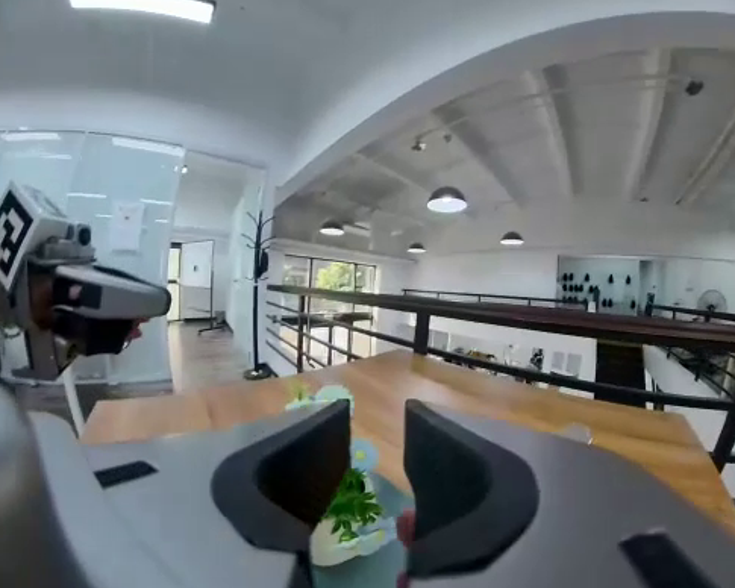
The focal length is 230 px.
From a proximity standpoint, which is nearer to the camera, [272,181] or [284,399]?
[284,399]

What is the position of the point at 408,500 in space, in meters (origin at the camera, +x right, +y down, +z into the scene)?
(0.050, 0.275, 0.240)

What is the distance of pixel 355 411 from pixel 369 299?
0.911 metres

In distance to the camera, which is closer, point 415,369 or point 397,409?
point 397,409

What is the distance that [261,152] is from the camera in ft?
7.778

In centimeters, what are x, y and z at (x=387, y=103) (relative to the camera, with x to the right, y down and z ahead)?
(10.7, -118.4, 118.3)

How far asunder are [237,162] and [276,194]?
60.0 centimetres

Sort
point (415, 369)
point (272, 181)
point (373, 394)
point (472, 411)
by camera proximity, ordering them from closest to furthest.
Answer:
point (472, 411) → point (373, 394) → point (415, 369) → point (272, 181)

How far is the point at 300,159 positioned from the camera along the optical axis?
2159mm

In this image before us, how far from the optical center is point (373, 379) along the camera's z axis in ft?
2.156

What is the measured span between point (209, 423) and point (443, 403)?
514 millimetres

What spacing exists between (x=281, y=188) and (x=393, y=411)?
277.9 cm

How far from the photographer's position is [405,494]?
0.825ft

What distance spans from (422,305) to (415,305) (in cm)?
3.5

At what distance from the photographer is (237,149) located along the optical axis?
2206 mm

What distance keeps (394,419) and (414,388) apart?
162 mm

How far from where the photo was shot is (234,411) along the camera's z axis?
432 millimetres

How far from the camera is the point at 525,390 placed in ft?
1.797

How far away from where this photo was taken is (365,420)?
17.48 inches

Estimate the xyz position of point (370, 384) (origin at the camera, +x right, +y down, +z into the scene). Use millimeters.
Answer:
(7, 256, 626)

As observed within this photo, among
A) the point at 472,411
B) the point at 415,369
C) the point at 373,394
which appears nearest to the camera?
the point at 472,411

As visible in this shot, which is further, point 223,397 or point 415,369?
point 415,369

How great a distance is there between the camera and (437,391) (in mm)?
577
